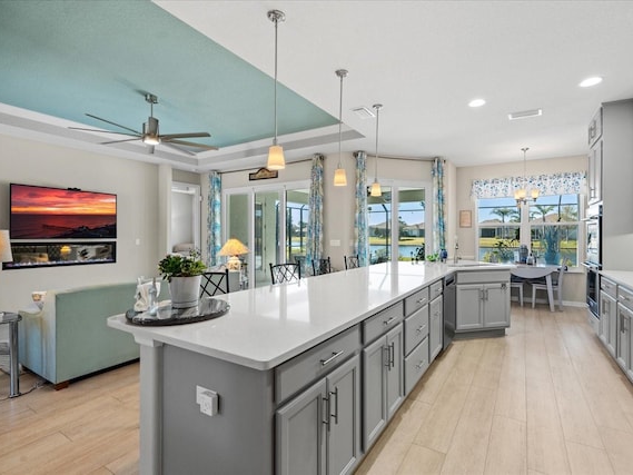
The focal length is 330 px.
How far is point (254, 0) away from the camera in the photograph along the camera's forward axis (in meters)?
2.08

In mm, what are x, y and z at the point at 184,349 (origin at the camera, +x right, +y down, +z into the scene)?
(-564, 482, 1425)

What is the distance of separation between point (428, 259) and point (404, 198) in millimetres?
1942

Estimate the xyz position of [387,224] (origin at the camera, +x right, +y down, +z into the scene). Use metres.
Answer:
(1.38, -0.26, 6.20)

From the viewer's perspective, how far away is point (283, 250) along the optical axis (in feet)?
22.4

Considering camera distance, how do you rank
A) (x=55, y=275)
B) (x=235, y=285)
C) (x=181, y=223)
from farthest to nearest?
1. (x=181, y=223)
2. (x=55, y=275)
3. (x=235, y=285)

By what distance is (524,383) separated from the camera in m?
2.82

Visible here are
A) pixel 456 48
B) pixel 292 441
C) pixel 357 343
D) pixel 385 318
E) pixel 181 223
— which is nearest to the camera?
pixel 292 441

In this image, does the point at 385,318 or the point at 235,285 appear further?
the point at 235,285

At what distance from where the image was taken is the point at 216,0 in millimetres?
2083

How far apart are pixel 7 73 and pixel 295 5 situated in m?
3.51

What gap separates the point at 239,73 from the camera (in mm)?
3480

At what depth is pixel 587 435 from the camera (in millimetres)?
2074

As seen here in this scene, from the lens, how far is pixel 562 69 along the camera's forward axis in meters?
2.82

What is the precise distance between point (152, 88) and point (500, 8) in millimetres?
3583

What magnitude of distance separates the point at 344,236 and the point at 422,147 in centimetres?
202

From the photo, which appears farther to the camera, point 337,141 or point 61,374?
point 337,141

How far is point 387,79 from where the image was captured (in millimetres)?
3101

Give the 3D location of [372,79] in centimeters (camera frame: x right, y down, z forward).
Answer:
(54, -152, 310)

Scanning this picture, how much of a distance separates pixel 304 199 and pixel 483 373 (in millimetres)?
4687

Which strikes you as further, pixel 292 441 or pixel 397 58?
pixel 397 58

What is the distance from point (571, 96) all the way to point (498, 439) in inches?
136

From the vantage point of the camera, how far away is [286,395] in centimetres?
126
